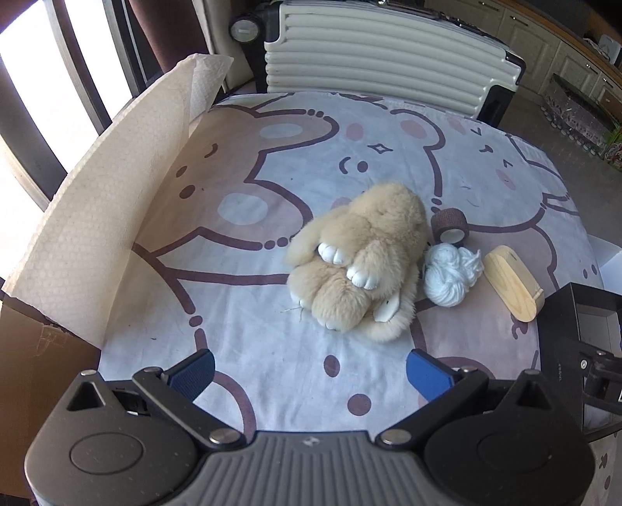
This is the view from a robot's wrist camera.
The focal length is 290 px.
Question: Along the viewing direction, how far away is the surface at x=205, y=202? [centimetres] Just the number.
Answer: 34.7

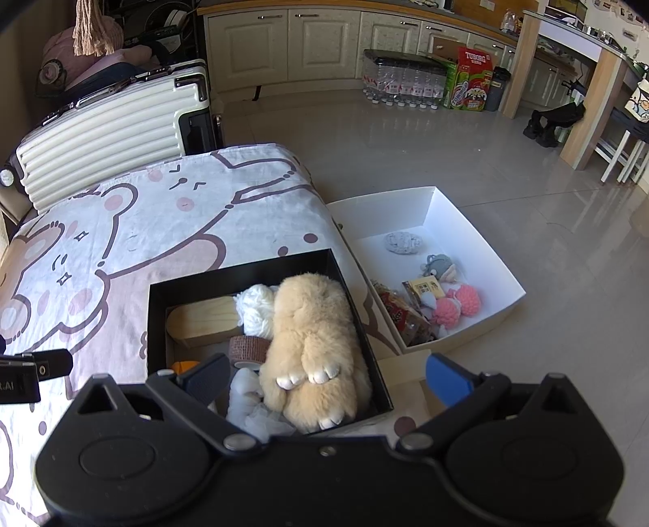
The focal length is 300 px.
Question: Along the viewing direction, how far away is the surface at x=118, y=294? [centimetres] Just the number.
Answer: 34.4

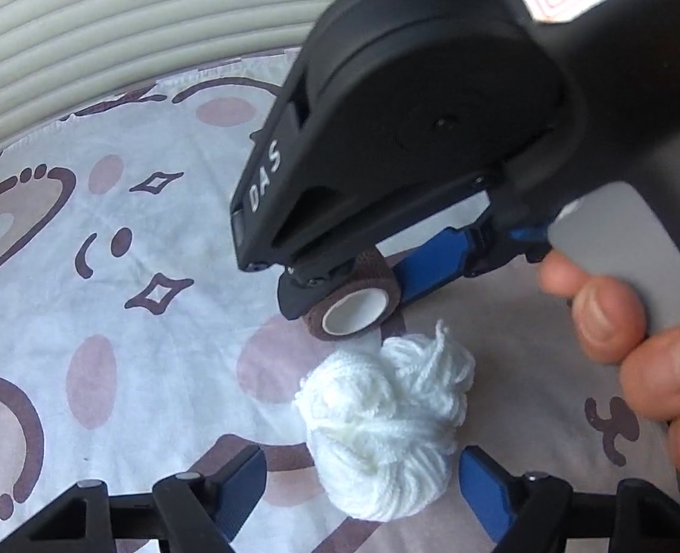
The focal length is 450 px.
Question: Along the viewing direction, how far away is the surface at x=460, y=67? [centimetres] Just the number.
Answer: 6.0

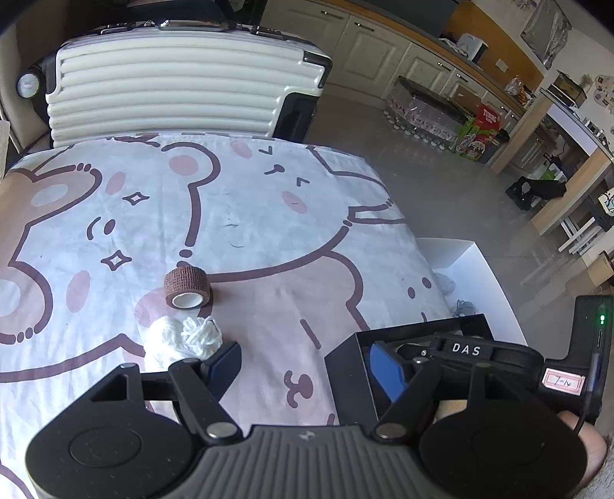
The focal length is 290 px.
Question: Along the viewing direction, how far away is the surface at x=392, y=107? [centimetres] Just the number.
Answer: 122.0

